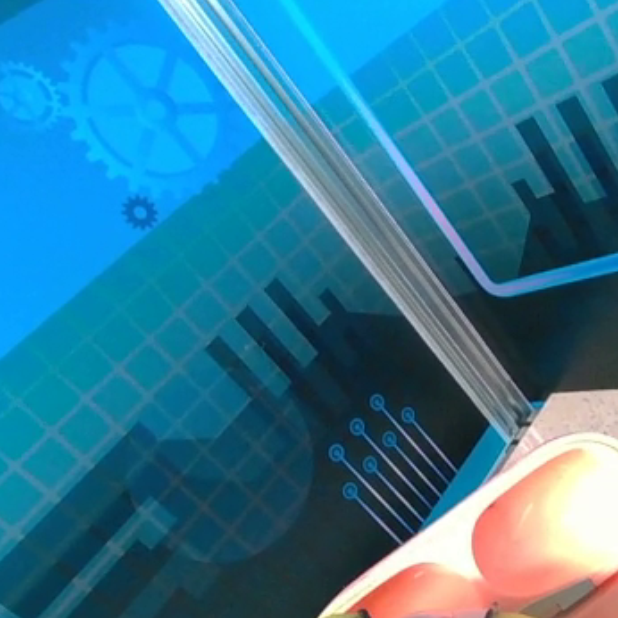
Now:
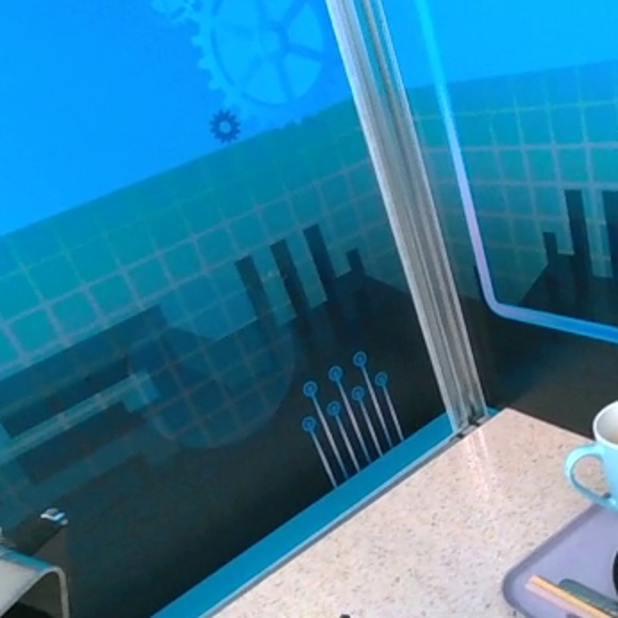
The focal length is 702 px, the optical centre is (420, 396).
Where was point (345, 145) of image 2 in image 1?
[274, 187]
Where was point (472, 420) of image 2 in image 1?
[521, 422]
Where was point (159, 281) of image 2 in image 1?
[131, 396]
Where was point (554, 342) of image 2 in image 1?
[572, 297]
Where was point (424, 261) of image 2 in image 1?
[403, 275]
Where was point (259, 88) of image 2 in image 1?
[161, 160]
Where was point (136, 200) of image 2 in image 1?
[74, 321]
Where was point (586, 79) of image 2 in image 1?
out of view
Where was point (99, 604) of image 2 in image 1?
out of view
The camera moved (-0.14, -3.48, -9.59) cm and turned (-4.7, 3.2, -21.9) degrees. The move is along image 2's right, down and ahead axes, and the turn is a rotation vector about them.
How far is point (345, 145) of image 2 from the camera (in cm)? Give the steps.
In image 1: (274, 187)
Lens distortion: small
With the camera's turn undone = (274, 187) rotated by (4.7, -3.2, 21.9) degrees = (332, 72)
Shift in y = 72 − 145 = -73 px
Pixels from centre = 72 − 396 = -324 px
Depth = (focal length × move down − pixels from centre × move ahead) ÷ shift = (702 × (-3.48) − (-324) × (-9.59)) ÷ (-73) = (-2442.96 − 3107.16) ÷ (-73) = -5550.12 ÷ (-73) = 76.0 cm
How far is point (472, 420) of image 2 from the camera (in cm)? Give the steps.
In image 1: (521, 422)
Lens distortion: small
With the camera's turn undone = (521, 422) rotated by (4.7, -3.2, 21.9) degrees = (476, 394)
Shift in y = 394 − 420 = -26 px
Pixels from centre = 394 − 396 = -2 px
Depth = (focal length × move down − pixels from centre × move ahead) ÷ shift = (702 × (-3.48) − (-2) × (-9.59)) ÷ (-26) = (-2442.96 − 19.18) ÷ (-26) = -2462.14 ÷ (-26) = 94.7 cm
